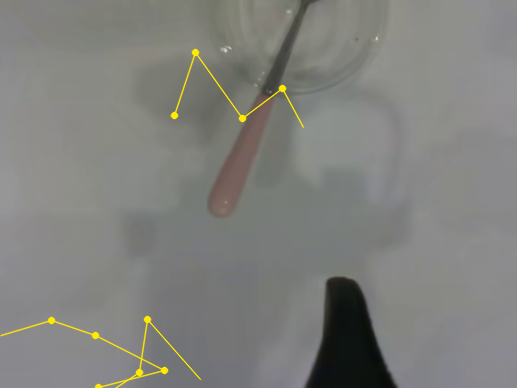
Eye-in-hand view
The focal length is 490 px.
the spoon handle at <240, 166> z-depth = 0.220 metres
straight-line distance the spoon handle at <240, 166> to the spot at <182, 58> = 0.075 metres
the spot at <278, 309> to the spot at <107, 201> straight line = 0.113 metres
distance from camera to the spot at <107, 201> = 0.266 metres
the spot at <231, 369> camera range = 0.289 metres
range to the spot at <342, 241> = 0.280 metres
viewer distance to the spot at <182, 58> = 0.256 metres
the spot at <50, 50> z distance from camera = 0.251 metres
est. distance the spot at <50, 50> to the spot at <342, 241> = 0.183 metres
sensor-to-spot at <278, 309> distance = 0.285 metres
